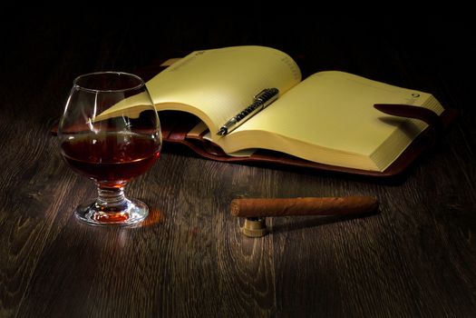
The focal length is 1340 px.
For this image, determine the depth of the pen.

1.3 metres

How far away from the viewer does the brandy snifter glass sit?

1.1 metres

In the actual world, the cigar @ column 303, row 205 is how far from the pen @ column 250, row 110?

0.2 metres

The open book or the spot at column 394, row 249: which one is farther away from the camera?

the open book

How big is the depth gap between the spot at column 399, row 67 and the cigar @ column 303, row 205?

0.5 metres

